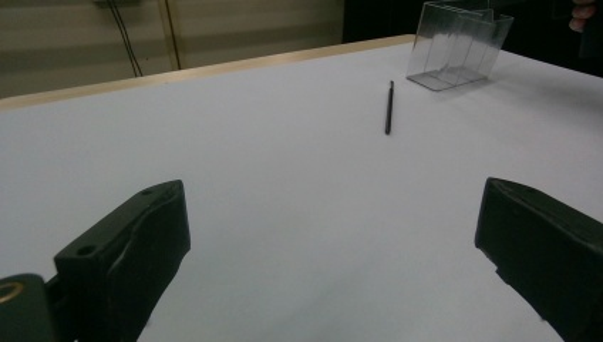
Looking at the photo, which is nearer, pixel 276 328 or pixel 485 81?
pixel 276 328

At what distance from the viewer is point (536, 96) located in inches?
16.81

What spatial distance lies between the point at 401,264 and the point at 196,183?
0.546 ft

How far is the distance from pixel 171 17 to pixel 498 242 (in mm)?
1517

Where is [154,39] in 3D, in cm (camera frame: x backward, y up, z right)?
(-129.7, 55.9, -62.5)

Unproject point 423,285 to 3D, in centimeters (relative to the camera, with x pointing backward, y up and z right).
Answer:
(-18.8, -7.0, 7.4)

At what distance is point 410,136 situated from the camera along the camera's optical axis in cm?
32.6

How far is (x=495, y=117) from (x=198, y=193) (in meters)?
0.35

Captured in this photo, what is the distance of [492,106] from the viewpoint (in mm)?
394

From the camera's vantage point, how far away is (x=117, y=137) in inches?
11.63

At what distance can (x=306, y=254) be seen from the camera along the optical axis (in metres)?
0.20

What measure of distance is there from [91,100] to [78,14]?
1.06 meters

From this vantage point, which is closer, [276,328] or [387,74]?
[276,328]

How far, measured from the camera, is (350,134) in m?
0.32

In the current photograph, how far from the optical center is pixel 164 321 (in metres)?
0.16

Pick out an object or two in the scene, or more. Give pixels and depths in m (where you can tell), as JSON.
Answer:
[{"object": "thin black pencil", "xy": [390, 109], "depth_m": 0.362}, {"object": "clear plastic organizer", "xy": [457, 43]}]

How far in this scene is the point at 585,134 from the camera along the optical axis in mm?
348
